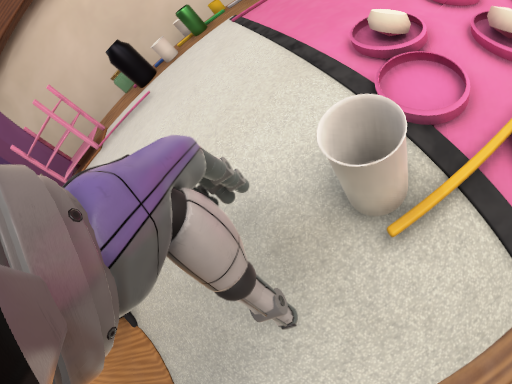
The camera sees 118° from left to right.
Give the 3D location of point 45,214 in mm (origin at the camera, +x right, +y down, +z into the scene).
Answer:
(-41, 4, 36)

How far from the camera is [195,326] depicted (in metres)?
0.25

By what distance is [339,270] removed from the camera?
199mm

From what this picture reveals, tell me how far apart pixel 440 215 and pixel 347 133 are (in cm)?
10.8

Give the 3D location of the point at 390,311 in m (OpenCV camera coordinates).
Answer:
(0.106, 0.094, 0.159)

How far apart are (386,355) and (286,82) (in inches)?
14.72

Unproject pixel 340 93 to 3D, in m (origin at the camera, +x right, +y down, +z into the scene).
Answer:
(0.110, -0.128, 0.292)

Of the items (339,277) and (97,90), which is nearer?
(339,277)

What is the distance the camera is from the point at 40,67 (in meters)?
0.87

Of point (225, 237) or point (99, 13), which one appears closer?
point (225, 237)

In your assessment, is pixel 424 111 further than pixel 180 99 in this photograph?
No

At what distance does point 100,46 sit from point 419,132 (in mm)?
1424

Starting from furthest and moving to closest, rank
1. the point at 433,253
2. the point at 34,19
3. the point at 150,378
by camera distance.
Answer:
the point at 34,19 > the point at 150,378 > the point at 433,253

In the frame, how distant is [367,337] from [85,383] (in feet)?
0.63

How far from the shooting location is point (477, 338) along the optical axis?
0.11 metres

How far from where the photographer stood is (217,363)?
0.691 ft

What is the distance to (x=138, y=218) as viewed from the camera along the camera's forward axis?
0.210 ft

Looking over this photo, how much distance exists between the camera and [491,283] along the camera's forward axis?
12.0cm

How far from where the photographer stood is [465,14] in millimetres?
226

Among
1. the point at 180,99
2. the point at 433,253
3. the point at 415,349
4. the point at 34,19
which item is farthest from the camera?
the point at 34,19

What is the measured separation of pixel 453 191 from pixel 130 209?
0.23m

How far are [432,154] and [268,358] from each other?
24.2cm

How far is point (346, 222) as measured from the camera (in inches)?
8.48
